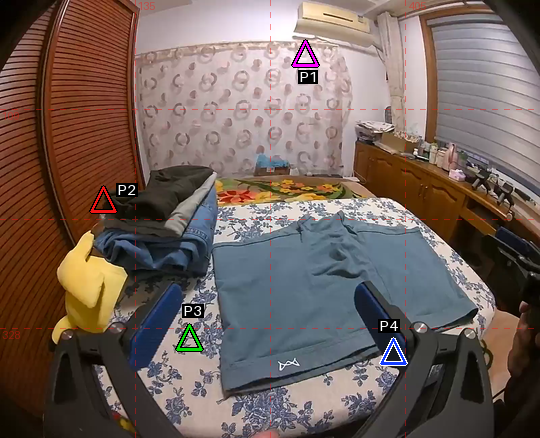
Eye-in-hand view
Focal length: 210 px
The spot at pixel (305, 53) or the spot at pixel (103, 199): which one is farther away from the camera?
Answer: the spot at pixel (305, 53)
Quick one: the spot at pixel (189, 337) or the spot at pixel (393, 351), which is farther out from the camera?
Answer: the spot at pixel (189, 337)
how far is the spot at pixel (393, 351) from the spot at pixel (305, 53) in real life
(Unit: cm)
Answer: 242.3 cm
